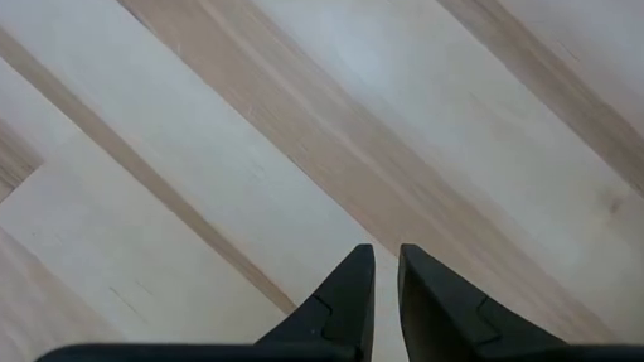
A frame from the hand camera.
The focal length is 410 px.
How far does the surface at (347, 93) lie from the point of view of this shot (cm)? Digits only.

16.2

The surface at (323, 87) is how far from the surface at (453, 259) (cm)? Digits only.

8.5

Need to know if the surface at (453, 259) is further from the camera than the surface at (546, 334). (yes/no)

Yes

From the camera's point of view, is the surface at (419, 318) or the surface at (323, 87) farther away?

surface at (323, 87)

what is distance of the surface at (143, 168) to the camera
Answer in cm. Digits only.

15.5

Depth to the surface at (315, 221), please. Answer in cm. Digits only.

15.7

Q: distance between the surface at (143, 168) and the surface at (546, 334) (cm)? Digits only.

14.1

